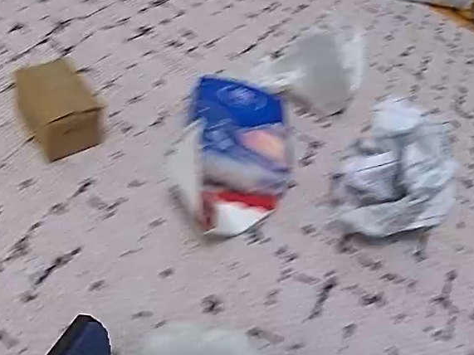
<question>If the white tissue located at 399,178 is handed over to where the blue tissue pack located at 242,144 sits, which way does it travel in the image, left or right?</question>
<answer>left</answer>
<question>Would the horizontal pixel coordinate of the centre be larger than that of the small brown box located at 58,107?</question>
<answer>yes</answer>
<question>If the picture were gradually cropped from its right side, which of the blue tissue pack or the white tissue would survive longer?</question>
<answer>the blue tissue pack</answer>
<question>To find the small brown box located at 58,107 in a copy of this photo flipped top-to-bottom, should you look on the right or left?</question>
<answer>left</answer>
